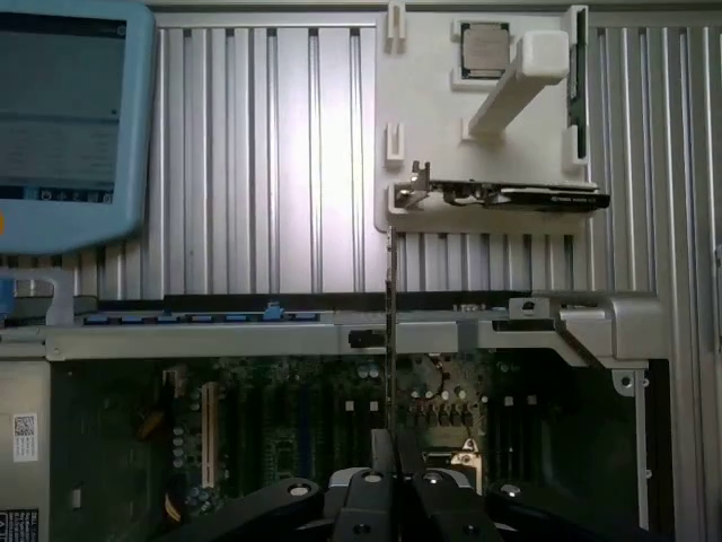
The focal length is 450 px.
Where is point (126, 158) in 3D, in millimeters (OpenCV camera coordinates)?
(-201, -101, 379)

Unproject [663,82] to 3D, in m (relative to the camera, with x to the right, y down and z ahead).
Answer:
(0.298, -0.189, 0.430)

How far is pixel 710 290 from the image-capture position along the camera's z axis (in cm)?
42.3

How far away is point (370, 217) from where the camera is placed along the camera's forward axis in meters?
0.419

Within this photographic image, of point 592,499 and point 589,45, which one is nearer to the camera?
point 592,499

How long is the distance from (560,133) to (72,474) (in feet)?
1.519

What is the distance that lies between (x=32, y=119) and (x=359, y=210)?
0.296 meters

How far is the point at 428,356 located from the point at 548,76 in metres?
0.238

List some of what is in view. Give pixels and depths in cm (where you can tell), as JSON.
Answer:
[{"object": "ram", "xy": [392, 328]}, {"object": "blue-framed screen", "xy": [68, 125], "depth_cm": 38.2}]

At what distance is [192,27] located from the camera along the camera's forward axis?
0.419 metres

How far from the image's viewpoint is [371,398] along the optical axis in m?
0.389

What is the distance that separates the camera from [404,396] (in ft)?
1.292

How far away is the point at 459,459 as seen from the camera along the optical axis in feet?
1.285

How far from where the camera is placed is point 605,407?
11.31 inches

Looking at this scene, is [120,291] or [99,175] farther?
[120,291]

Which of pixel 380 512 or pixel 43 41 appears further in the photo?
pixel 43 41

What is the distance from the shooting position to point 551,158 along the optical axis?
0.412 meters

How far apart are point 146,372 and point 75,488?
10.5cm
